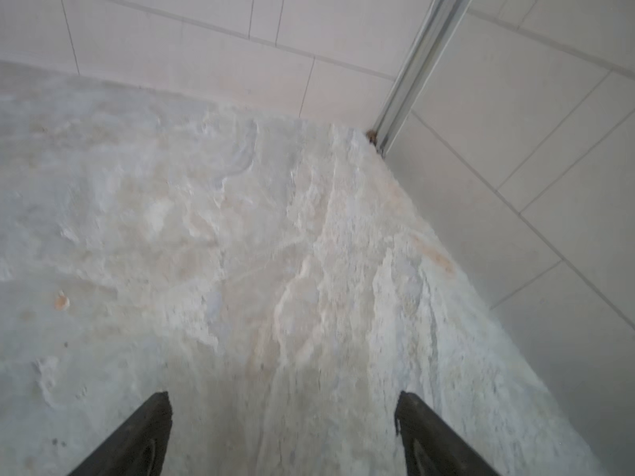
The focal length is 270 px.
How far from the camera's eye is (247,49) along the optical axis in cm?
36.4

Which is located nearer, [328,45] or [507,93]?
[507,93]

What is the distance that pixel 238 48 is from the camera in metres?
0.360

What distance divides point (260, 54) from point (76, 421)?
413mm

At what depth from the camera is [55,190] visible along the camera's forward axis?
0.654 feet

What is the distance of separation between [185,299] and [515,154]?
362 millimetres

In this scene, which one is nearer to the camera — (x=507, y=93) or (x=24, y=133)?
(x=24, y=133)

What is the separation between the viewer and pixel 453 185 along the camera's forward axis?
0.389 metres

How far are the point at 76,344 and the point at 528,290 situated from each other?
392mm

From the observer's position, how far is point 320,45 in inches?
15.40

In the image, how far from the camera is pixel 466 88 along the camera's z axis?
384mm

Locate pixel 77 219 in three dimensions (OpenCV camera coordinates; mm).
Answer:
(-188, -14, 188)

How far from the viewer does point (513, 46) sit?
0.340 meters

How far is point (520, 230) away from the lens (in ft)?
1.041

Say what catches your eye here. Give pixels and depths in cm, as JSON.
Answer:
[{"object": "metal corner post", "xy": [405, 77], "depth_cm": 45.2}]

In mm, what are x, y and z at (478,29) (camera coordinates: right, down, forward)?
(197, -243, 379)

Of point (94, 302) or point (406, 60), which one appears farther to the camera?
point (406, 60)

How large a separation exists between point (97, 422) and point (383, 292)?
0.702 ft
